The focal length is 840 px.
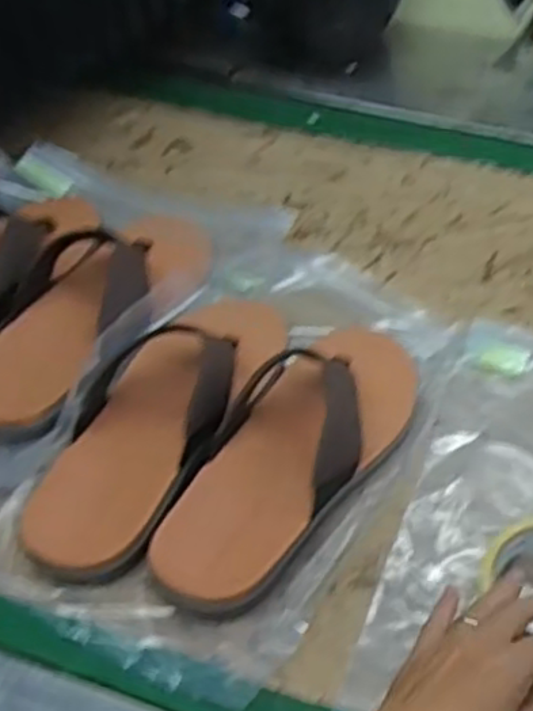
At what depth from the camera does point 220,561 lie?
523 mm

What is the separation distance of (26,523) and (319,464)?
0.658ft

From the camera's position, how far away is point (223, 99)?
3.589 feet

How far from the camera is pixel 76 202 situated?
2.932 feet

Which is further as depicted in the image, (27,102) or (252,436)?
(27,102)

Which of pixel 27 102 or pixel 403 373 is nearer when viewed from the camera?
pixel 403 373

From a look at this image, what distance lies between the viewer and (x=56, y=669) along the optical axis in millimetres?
491

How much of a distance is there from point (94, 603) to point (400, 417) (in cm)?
26.5

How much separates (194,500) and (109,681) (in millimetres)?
130

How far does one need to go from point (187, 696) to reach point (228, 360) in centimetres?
24.2

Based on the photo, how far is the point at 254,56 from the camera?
1179 millimetres

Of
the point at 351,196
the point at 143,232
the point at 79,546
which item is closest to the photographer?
the point at 79,546

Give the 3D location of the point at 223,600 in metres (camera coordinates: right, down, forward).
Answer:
(-0.027, 0.153, 0.507)

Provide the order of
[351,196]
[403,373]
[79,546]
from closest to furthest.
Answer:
[79,546] < [403,373] < [351,196]

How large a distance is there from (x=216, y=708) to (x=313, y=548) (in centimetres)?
13.3

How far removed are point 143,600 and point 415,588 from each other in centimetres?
17.6

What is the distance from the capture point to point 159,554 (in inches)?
20.74

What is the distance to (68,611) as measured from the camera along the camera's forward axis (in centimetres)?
52.2

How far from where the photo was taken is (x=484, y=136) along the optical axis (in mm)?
1041

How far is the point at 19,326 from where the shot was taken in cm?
70.4

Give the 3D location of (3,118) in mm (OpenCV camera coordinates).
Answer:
(-237, -208, 823)

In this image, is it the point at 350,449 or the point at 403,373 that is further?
the point at 403,373

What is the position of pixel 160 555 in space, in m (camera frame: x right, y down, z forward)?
(-0.067, 0.128, 0.526)
